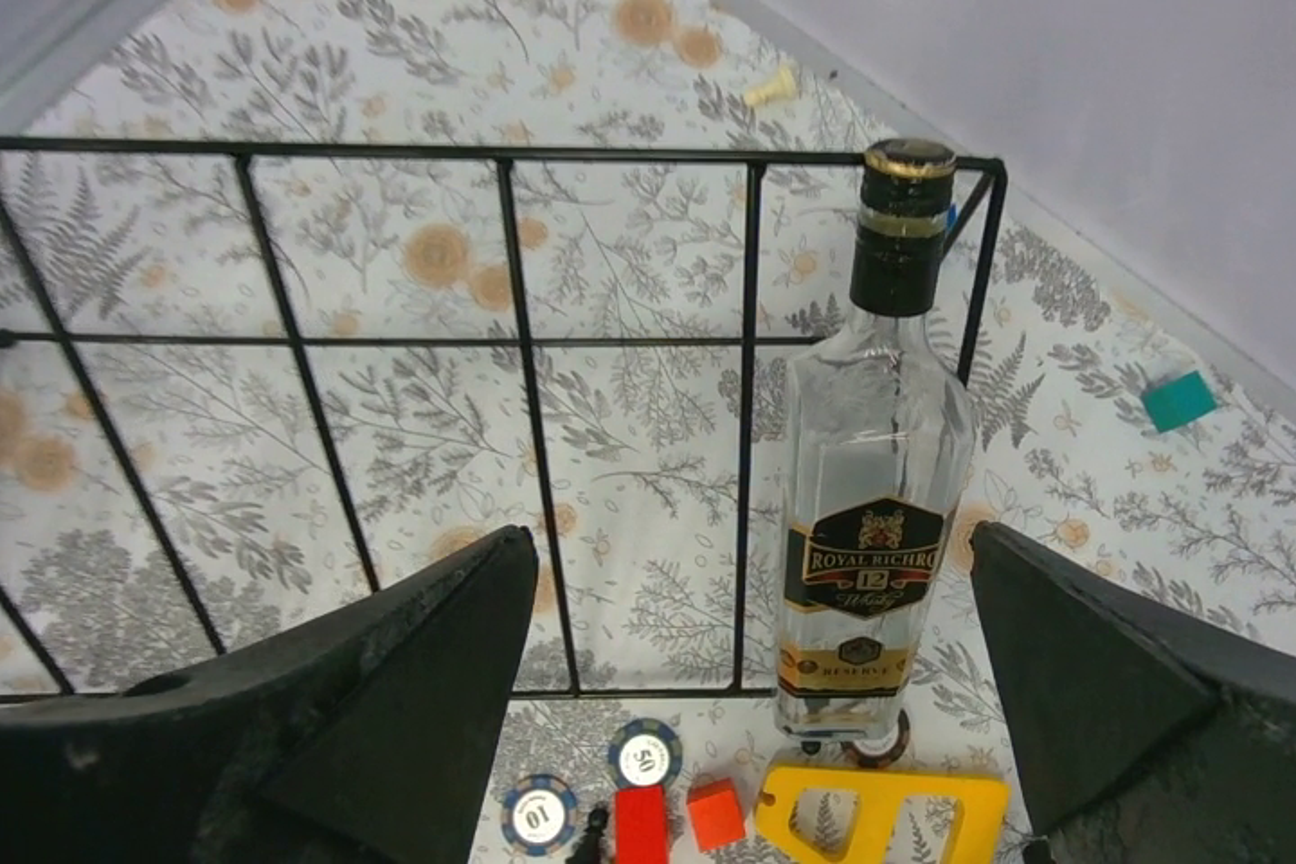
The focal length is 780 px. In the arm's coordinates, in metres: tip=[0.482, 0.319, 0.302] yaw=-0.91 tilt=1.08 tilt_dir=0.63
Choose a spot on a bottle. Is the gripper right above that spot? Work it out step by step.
Bottle: pixel (879, 404)
Spot straight below the gripper: (729, 578)
Offset right in the picture ≈ 0.049 m
Offset up in the picture ≈ 0.055 m
Picture right, in the arm's axes = (cos(yaw), sin(yaw)) = (cos(-0.91), sin(-0.91)) = (0.614, -0.790)
Picture up, in the arm's axes = (-sin(yaw), cos(yaw)) = (0.790, 0.614)
Move = offset right × picture right + offset up × picture up = 0.049 × (0.614, -0.790) + 0.055 × (0.790, 0.614) = (0.074, -0.005) m
New position = tip + move = (0.482, 0.319) + (0.074, -0.005) = (0.556, 0.314) m
Length of the move = √(0.074² + (-0.005)²) = 0.074 m
Lined up (within 0.02 m)? 0.074 ≥ 0.02, so no
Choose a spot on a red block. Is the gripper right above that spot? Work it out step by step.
Red block: pixel (639, 801)
Spot straight below the gripper: (729, 578)
Offset right in the picture ≈ -0.047 m
Offset up in the picture ≈ -0.116 m
Picture right, in the arm's axes = (cos(yaw), sin(yaw)) = (cos(-0.91), sin(-0.91)) = (0.614, -0.790)
Picture up, in the arm's axes = (-sin(yaw), cos(yaw)) = (0.790, 0.614)
Move = offset right × picture right + offset up × picture up = -0.047 × (0.614, -0.790) + (-0.116) × (0.790, 0.614) = (-0.120, -0.034) m
New position = tip + move = (0.482, 0.319) + (-0.120, -0.034) = (0.362, 0.285) m
Length of the move = √((-0.120)² + (-0.034)²) = 0.125 m
Lined up (within 0.02 m)? 0.125 ≥ 0.02, so no
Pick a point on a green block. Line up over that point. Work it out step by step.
Green block: pixel (1179, 400)
Spot straight below the gripper: (729, 578)
Offset right in the picture ≈ 0.259 m
Offset up in the picture ≈ 0.102 m
Picture right, in the arm's axes = (cos(yaw), sin(yaw)) = (cos(-0.91), sin(-0.91)) = (0.614, -0.790)
Picture up, in the arm's axes = (-sin(yaw), cos(yaw)) = (0.790, 0.614)
Move = offset right × picture right + offset up × picture up = 0.259 × (0.614, -0.790) + 0.102 × (0.790, 0.614) = (0.240, -0.142) m
New position = tip + move = (0.482, 0.319) + (0.240, -0.142) = (0.722, 0.177) m
Length of the move = √(0.240² + (-0.142)²) = 0.279 m
Lined up already (within 0.02 m)? 0.279 ≥ 0.02, so no
